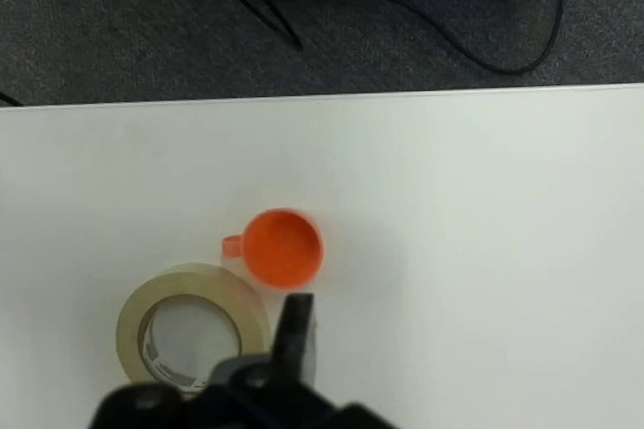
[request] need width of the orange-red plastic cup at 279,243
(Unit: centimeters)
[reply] I'd put it at 6.1 cm.
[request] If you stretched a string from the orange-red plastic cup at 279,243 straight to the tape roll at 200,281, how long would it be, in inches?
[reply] Approximately 2.6 in.
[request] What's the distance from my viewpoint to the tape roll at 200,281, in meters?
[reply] Estimated at 0.462 m.
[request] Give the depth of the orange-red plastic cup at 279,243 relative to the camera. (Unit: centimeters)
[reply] The orange-red plastic cup at 279,243 sits about 46.1 cm away.
